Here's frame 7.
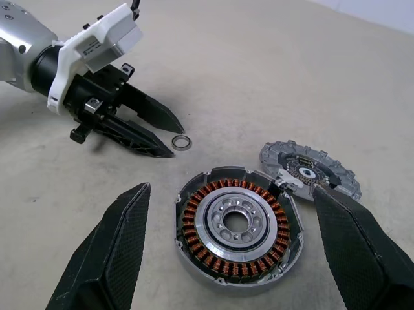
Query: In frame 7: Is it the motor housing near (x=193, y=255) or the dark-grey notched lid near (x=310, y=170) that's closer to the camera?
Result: motor housing
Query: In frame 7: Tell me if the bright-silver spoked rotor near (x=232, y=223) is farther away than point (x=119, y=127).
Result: Nope.
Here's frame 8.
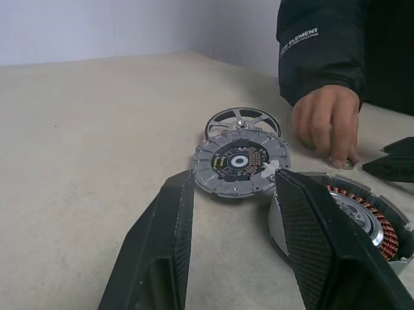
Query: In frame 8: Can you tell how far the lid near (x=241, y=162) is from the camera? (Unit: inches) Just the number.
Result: 9.3
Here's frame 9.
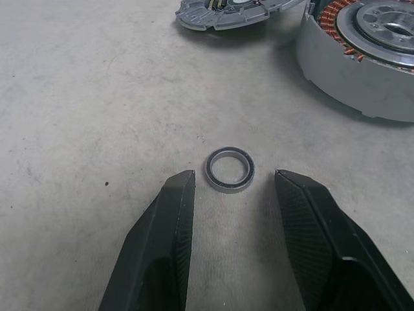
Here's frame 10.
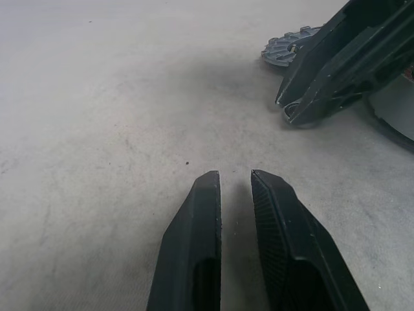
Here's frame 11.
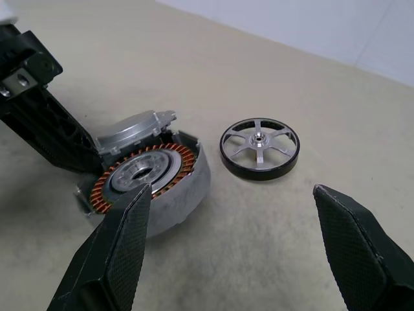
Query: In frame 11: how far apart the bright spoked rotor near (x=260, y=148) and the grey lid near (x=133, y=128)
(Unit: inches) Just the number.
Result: 5.1
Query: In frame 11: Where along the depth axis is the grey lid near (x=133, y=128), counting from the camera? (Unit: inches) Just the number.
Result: 7.5
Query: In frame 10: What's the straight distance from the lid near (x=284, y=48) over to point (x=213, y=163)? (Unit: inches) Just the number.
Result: 5.0
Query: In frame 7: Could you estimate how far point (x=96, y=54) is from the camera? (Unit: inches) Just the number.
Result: 7.5
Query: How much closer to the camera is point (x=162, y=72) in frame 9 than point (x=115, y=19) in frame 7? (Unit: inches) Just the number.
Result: 1.6
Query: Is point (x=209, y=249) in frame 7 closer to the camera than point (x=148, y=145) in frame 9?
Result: Nope.
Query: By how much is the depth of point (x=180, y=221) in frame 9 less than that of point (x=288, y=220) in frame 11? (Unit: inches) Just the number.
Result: 5.8
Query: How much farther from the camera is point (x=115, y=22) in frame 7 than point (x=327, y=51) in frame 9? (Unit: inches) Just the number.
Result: 2.8
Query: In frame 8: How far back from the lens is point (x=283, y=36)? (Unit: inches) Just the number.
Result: 16.3
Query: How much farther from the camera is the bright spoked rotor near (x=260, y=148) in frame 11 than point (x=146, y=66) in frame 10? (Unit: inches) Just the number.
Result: 2.5
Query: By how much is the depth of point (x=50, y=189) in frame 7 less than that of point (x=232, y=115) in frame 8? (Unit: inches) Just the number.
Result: 3.5
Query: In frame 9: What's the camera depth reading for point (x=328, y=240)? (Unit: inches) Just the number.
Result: 2.7
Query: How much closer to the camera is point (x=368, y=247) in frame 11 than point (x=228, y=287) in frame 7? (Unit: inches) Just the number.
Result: 3.4
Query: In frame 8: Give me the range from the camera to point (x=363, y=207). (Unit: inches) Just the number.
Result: 7.5
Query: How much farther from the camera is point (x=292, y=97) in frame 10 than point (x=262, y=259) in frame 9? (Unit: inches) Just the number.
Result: 2.2
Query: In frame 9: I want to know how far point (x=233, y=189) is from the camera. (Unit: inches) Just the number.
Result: 4.0
